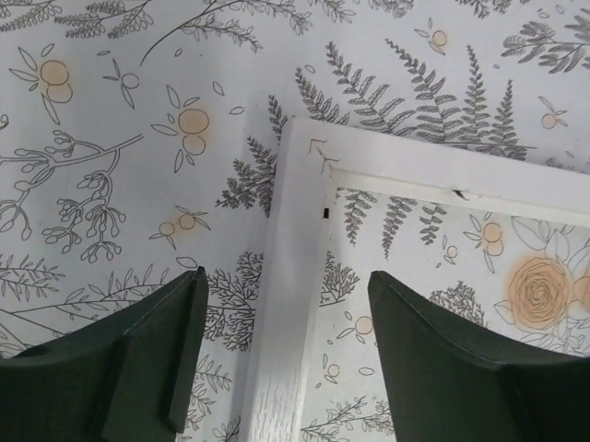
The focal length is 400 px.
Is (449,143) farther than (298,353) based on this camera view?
Yes

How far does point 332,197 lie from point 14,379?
0.431ft

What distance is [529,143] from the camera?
0.669ft

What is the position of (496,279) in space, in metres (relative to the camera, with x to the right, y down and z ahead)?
(0.103, 0.030, 0.202)

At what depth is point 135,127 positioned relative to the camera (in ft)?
0.546

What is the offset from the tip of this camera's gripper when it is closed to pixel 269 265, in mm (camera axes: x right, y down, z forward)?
(-8, -2, 14)

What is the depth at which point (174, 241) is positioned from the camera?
6.72 inches

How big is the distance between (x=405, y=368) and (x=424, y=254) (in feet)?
0.330

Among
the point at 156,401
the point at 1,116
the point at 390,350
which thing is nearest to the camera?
the point at 156,401

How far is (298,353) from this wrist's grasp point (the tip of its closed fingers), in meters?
0.041

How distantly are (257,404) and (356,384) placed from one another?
0.158 feet

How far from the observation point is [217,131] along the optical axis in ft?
0.567

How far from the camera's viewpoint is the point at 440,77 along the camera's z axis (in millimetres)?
193

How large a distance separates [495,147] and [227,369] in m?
0.169

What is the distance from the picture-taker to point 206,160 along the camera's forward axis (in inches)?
6.79

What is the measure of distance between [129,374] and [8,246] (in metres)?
0.117

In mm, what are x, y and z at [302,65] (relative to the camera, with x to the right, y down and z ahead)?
(3, -70, 180)

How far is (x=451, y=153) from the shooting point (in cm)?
16.7

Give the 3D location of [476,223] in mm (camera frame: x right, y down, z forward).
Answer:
(91, 1, 199)

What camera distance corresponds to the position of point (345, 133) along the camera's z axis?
159mm

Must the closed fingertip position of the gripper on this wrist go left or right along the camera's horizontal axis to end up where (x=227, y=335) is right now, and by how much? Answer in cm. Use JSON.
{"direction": "left", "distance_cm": 2.7}

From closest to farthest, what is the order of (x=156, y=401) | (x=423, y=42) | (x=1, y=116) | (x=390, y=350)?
1. (x=156, y=401)
2. (x=390, y=350)
3. (x=1, y=116)
4. (x=423, y=42)

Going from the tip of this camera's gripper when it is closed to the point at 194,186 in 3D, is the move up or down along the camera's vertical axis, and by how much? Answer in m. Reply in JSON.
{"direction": "up", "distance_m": 0.035}

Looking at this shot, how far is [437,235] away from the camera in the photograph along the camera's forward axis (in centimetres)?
19.5

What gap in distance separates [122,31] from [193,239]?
92mm

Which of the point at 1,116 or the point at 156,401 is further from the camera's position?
the point at 1,116

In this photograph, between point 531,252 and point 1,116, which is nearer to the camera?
point 1,116
